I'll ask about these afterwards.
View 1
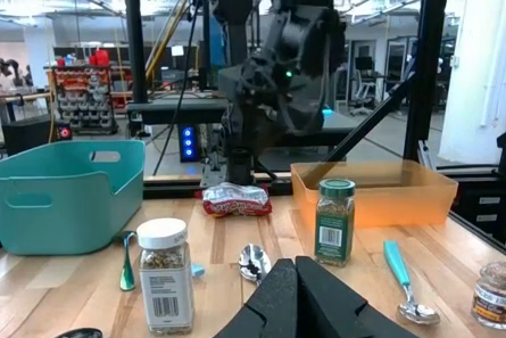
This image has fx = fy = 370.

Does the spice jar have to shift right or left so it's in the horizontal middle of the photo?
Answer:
right
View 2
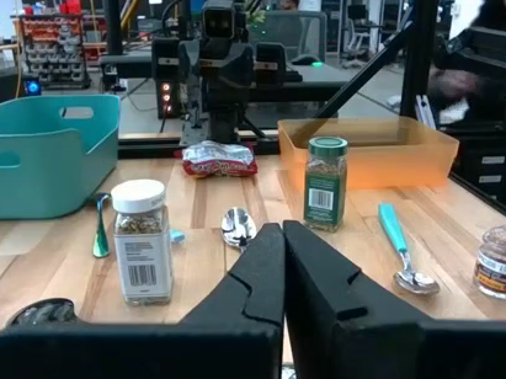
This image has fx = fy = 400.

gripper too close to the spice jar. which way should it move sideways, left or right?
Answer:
right
